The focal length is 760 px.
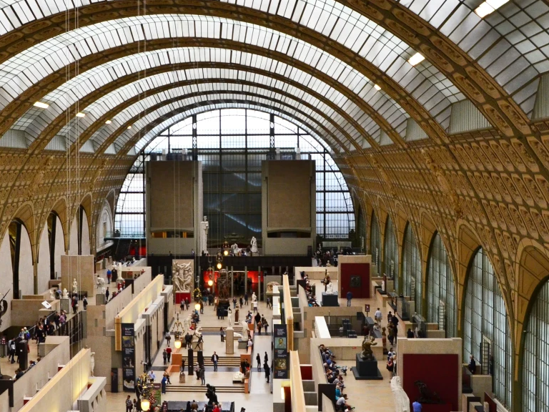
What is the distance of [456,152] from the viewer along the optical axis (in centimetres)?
2757

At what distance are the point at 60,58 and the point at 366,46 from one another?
15339 mm

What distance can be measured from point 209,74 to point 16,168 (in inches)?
589

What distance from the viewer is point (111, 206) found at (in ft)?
259

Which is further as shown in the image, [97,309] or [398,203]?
[398,203]

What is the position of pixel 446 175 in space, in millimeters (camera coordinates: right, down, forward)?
(6879, -1236, 31123)

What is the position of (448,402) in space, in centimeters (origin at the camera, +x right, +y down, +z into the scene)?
(557, 631, 2525)

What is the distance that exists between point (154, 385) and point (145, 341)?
733 cm

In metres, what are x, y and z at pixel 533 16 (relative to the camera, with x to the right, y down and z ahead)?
(5.60, -4.12, 16.78)

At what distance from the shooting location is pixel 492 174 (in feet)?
80.6

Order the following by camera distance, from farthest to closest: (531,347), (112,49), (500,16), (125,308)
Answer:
(125,308), (112,49), (531,347), (500,16)

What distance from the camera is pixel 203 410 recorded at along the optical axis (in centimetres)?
3719

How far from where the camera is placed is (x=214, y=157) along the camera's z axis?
77.5 m

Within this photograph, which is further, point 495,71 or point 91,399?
point 91,399

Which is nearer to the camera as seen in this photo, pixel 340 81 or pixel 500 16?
pixel 500 16

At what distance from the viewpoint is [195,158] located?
7704cm

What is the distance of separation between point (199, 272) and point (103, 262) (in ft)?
28.9

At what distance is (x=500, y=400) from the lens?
104ft

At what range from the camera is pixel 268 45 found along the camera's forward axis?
118 feet

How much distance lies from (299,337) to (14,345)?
48.5ft

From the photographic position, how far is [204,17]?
34.3 m

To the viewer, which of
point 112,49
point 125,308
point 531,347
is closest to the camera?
point 531,347

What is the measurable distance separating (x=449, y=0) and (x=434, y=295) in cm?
2698
